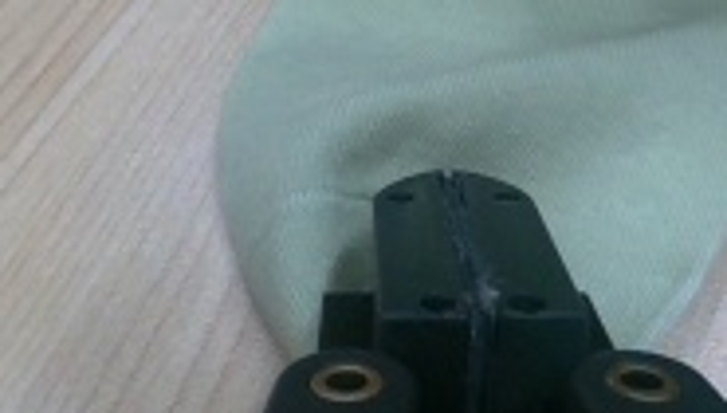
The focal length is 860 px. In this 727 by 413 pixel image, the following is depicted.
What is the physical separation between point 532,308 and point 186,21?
90mm

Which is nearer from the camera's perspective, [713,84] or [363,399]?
[363,399]

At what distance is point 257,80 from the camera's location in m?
0.130

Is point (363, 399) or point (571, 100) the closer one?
point (363, 399)

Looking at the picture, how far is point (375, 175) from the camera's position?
0.104 m

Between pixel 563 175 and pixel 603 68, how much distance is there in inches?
0.67

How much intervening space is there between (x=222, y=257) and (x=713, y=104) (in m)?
0.069

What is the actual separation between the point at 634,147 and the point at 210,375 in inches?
2.40

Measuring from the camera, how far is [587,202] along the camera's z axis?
0.103 meters

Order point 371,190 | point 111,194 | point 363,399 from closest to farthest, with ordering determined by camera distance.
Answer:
1. point 363,399
2. point 371,190
3. point 111,194

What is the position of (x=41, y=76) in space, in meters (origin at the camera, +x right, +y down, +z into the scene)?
(-0.052, -0.021, 0.138)

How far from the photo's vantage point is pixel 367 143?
0.104m

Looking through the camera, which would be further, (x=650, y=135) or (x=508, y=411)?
(x=650, y=135)

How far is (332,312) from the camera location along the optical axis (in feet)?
0.275

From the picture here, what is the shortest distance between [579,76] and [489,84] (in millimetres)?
12

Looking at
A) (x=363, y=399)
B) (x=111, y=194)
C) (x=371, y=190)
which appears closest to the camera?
(x=363, y=399)

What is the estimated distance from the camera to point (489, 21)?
0.393 ft

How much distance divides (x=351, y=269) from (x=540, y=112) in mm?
31

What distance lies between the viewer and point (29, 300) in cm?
11.7

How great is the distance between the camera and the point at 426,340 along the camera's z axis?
0.074 m

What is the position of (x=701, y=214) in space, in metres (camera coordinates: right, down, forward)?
(0.042, 0.001, 0.105)

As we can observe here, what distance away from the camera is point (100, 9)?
14.4 cm

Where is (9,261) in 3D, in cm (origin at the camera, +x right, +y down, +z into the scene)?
(-5.0, 0.8, 12.0)
